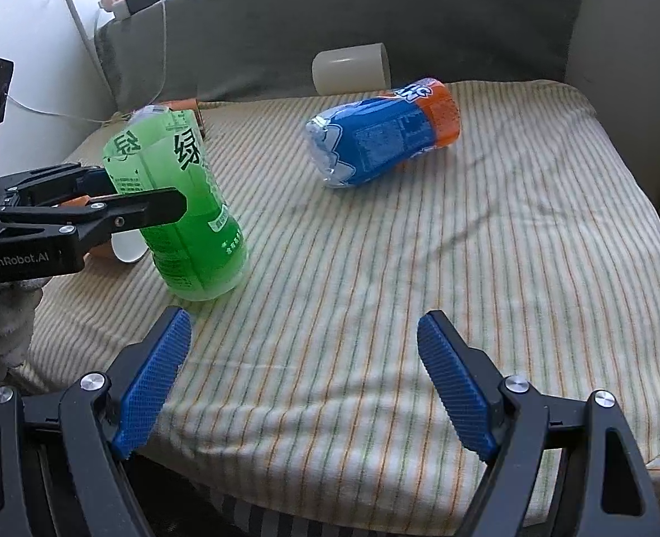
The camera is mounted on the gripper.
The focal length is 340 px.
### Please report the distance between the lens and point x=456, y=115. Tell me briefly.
About 25.4 cm from the camera.

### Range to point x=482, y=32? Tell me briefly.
Estimated at 33.6 cm.

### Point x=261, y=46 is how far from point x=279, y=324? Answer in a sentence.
I get 41.8 cm.

